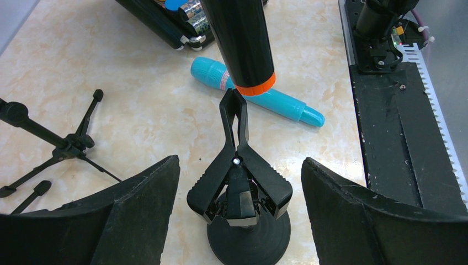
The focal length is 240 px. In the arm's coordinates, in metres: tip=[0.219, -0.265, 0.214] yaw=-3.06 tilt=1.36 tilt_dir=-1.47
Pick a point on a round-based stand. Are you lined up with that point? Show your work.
Round-based stand: at (243, 245)
Going straight down, the gripper lands at: (237, 163)
Error right in the image ≈ -0.013 m (as if seen from straight overhead; perspective puts the point's pixel right of the landing spot)
Error up in the image ≈ -0.038 m
Image right, in the arm's axes = (cos(yaw), sin(yaw)) = (cos(-3.06), sin(-3.06)) = (-0.997, -0.082)
Image up, in the arm's axes = (-sin(yaw), cos(yaw)) = (0.082, -0.997)
Move = error right × image right + error up × image up = -0.013 × (-0.997, -0.082) + (-0.038) × (0.082, -0.997) = (0.010, 0.039) m
Goal = tip + move = (0.219, -0.265) + (0.010, 0.039) = (0.229, -0.226) m
Distance to move = √(0.010² + 0.039²) = 0.040 m
Lined up (within 0.02 m)? 0.040 ≥ 0.02, so no
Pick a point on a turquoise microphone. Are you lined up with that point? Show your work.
Turquoise microphone: at (208, 71)
Going straight down, the gripper lands at: (237, 163)
Error right in the image ≈ -0.065 m
Error up in the image ≈ 0.222 m
Image right, in the arm's axes = (cos(yaw), sin(yaw)) = (cos(-3.06), sin(-3.06)) = (-0.997, -0.082)
Image up, in the arm's axes = (-sin(yaw), cos(yaw)) = (0.082, -0.997)
Move = error right × image right + error up × image up = -0.065 × (-0.997, -0.082) + 0.222 × (0.082, -0.997) = (0.083, -0.216) m
Goal = tip + move = (0.219, -0.265) + (0.083, -0.216) = (0.302, -0.481) m
Distance to move = √(0.083² + (-0.216)²) = 0.231 m
Lined up (within 0.02 m)? 0.231 ≥ 0.02, so no
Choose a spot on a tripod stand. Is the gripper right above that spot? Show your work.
Tripod stand: at (70, 146)
Going straight down, the gripper lands at: (237, 163)
Error right in the image ≈ -0.256 m
Error up in the image ≈ 0.089 m
Image right, in the arm's axes = (cos(yaw), sin(yaw)) = (cos(-3.06), sin(-3.06)) = (-0.997, -0.082)
Image up, in the arm's axes = (-sin(yaw), cos(yaw)) = (0.082, -0.997)
Move = error right × image right + error up × image up = -0.256 × (-0.997, -0.082) + 0.089 × (0.082, -0.997) = (0.263, -0.068) m
Goal = tip + move = (0.219, -0.265) + (0.263, -0.068) = (0.482, -0.333) m
Distance to move = √(0.263² + (-0.068)²) = 0.272 m
Lined up (within 0.02 m)? 0.272 ≥ 0.02, so no
